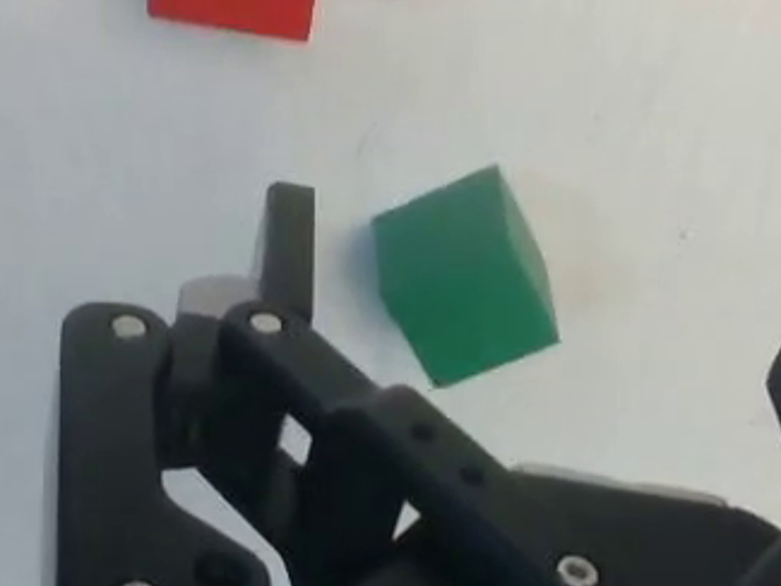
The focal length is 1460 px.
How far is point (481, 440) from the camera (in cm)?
61.7
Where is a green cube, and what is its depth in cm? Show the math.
Pixel: (457, 258)
Opposite edges: (426, 194), (500, 363)
Size in pixels = √((500 - 426)² + (363 - 194)²) = 184 px
True size ≈ 6.8 cm
Distance = focal length · true size / size in pixels = 1460 · 6.8 / 184 = 54.0 cm
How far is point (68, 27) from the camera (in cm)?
49.2
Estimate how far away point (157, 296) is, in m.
0.568
